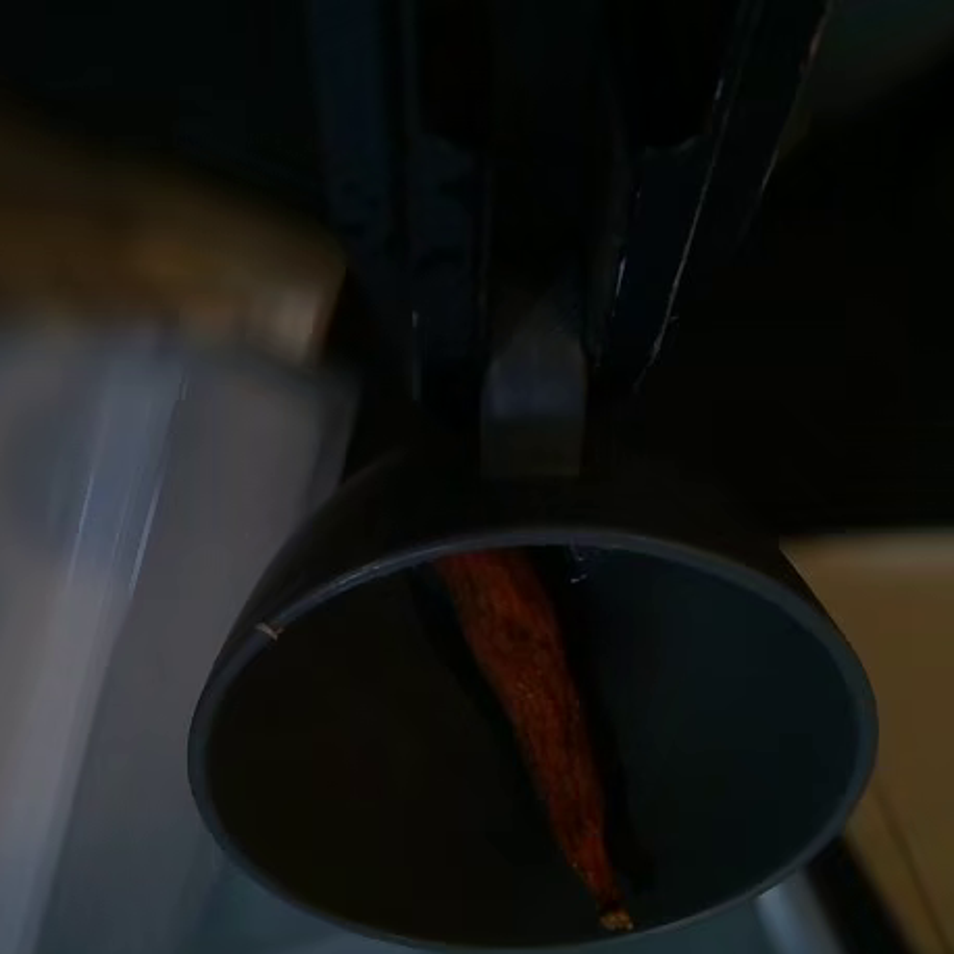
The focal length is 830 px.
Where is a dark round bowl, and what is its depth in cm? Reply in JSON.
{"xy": [359, 780], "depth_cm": 15.0}
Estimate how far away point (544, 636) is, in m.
0.141
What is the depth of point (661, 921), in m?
0.136
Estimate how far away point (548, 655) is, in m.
0.141
